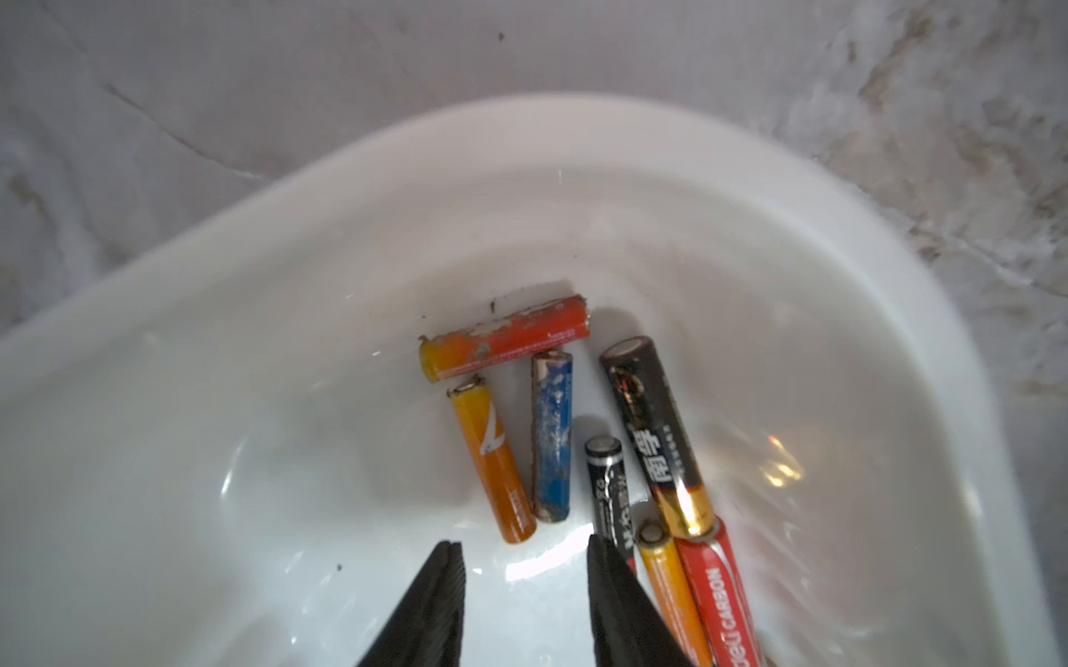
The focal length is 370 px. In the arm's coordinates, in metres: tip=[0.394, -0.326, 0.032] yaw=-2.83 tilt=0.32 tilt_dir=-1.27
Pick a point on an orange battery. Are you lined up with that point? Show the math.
Orange battery: at (473, 401)
Where the gripper would land: (528, 529)
Gap right in the image ≈ -0.015 m
Gap up in the image ≈ 0.035 m
Image right, in the arm's axes = (cos(yaw), sin(yaw)) = (cos(-2.83), sin(-2.83)) = (-0.952, -0.307)
Image up, in the arm's axes = (-sin(yaw), cos(yaw)) = (0.307, -0.952)
Move = gap right × image right + gap up × image up = -0.015 × (-0.952, -0.307) + 0.035 × (0.307, -0.952) = (0.025, -0.029) m
Goal = tip + move = (0.394, -0.326) + (0.025, -0.029) = (0.419, -0.355) m
Length of the move = √(0.025² + (-0.029)²) = 0.038 m
Lined up (within 0.02 m)? 0.038 ≥ 0.02, so no
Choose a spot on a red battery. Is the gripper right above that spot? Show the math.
Red battery: at (710, 563)
Where the gripper would land: (528, 529)
Gap right in the image ≈ 0.049 m
Gap up in the image ≈ -0.005 m
Image right, in the arm's axes = (cos(yaw), sin(yaw)) = (cos(-2.83), sin(-2.83)) = (-0.952, -0.307)
Image up, in the arm's axes = (-sin(yaw), cos(yaw)) = (0.307, -0.952)
Move = gap right × image right + gap up × image up = 0.049 × (-0.952, -0.307) + (-0.005) × (0.307, -0.952) = (-0.048, -0.010) m
Goal = tip + move = (0.394, -0.326) + (-0.048, -0.010) = (0.346, -0.336) m
Length of the move = √((-0.048)² + (-0.010)²) = 0.049 m
Lined up (within 0.02 m)? 0.049 ≥ 0.02, so no
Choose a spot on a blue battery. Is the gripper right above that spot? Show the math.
Blue battery: at (550, 367)
Where the gripper would land: (528, 529)
Gap right in the image ≈ 0.005 m
Gap up in the image ≈ 0.045 m
Image right, in the arm's axes = (cos(yaw), sin(yaw)) = (cos(-2.83), sin(-2.83)) = (-0.952, -0.307)
Image up, in the arm's axes = (-sin(yaw), cos(yaw)) = (0.307, -0.952)
Move = gap right × image right + gap up × image up = 0.005 × (-0.952, -0.307) + 0.045 × (0.307, -0.952) = (0.009, -0.044) m
Goal = tip + move = (0.394, -0.326) + (0.009, -0.044) = (0.403, -0.370) m
Length of the move = √(0.009² + (-0.044)²) = 0.045 m
Lined up (within 0.02 m)? 0.045 ≥ 0.02, so no
